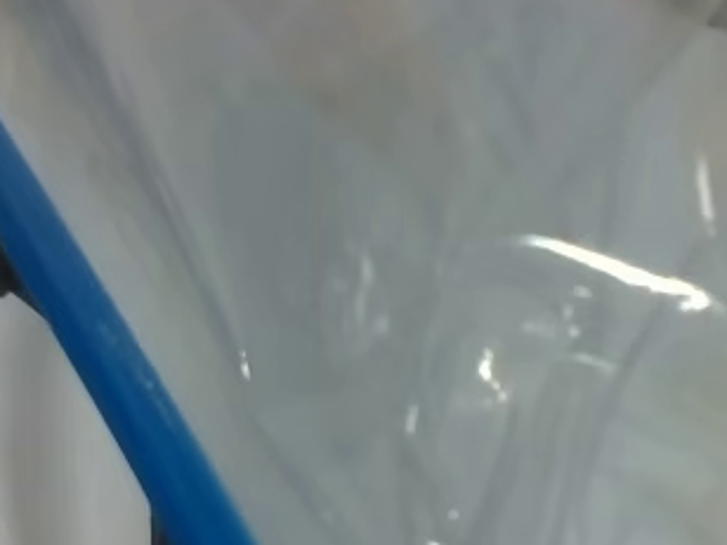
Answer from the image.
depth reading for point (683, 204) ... 26.8 centimeters
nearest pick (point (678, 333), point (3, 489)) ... point (678, 333)
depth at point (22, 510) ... 62.9 centimeters
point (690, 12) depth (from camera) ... 26.8 centimeters
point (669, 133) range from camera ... 27.3 centimeters
